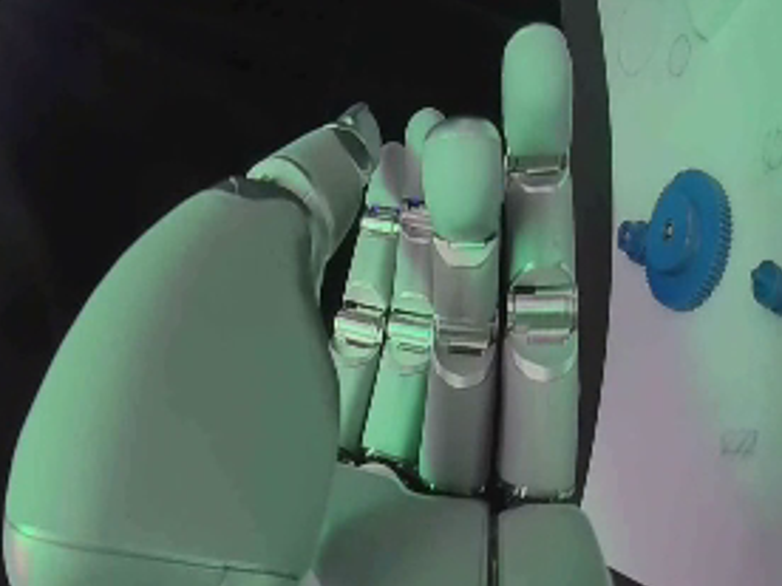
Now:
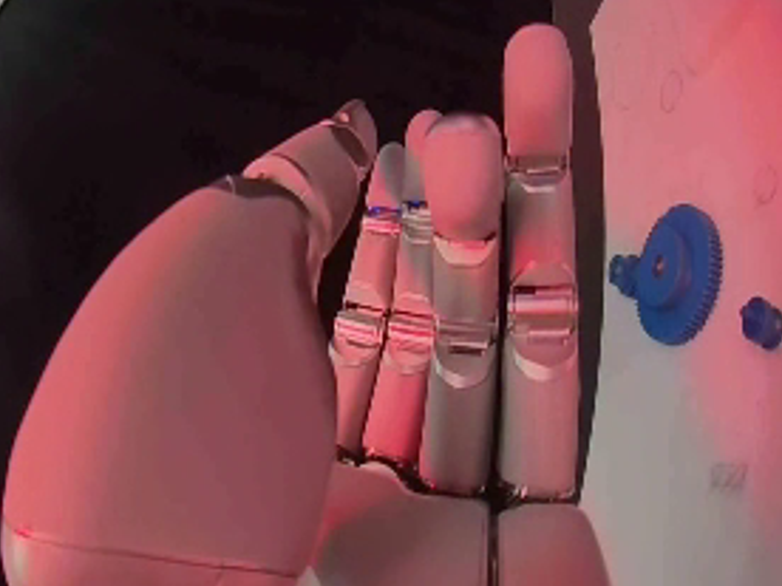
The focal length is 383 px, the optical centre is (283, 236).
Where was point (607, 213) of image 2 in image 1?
[615, 182]
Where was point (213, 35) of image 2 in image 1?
[215, 9]
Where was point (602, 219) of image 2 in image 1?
[609, 189]
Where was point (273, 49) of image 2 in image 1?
[275, 21]
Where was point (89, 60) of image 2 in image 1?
[89, 40]
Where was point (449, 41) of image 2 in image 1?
[453, 9]
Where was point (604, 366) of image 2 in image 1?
[613, 334]
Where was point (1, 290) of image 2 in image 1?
[7, 273]
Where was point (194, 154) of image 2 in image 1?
[197, 128]
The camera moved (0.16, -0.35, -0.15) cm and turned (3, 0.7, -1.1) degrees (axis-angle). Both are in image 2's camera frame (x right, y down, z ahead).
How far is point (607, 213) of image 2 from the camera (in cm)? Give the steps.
In image 1: (615, 182)
Lens distortion: too large to triangulate
Estimated depth ≈ 23.8 cm
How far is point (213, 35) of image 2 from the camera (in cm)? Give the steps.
In image 1: (215, 9)
Lens distortion: too large to triangulate
Estimated depth ≈ 83.2 cm
